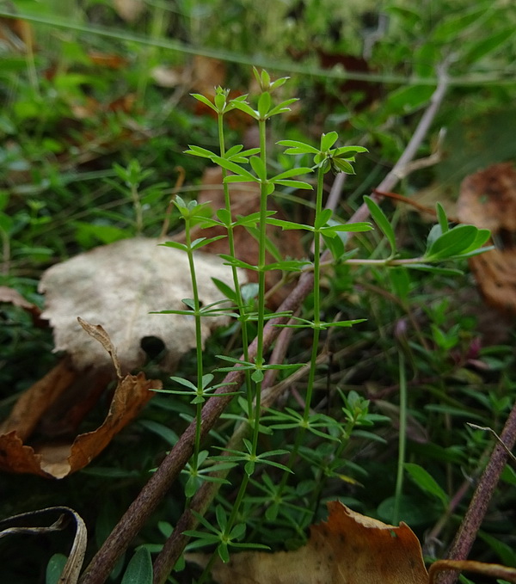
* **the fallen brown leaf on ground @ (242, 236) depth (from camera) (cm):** 20
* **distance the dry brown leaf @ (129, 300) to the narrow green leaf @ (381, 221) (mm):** 62
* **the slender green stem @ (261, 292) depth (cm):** 13
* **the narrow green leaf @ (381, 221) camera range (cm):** 16
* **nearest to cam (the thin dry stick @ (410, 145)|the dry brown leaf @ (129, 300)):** dry brown leaf
